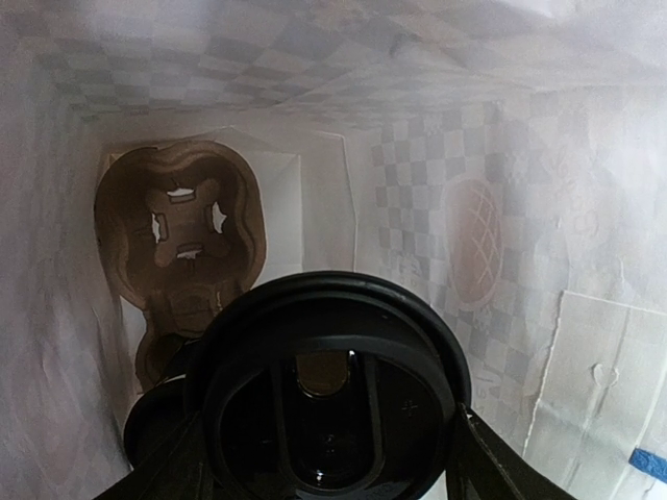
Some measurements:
how far away is pixel column 441, row 345 from the camera in this shot
I need it in inches. Close to 3.7 inches.
Estimate the real-world distance between pixel column 376, row 404 and pixel column 313, row 335. I need it in inches. Approximately 1.0 inches.
Pixel column 356, row 346 is how far from pixel column 416, row 426? I need it in inches. Best guess: 1.2 inches.
How far away from the viewer does pixel column 356, row 346 sit? I need it in inches. 3.1 inches from the camera.
Depth to pixel column 313, row 335, please. I need it in inches. It's 3.1 inches away.
What distance separates pixel column 416, row 426 from the camera? I need it in inches. 3.4 inches, roughly.
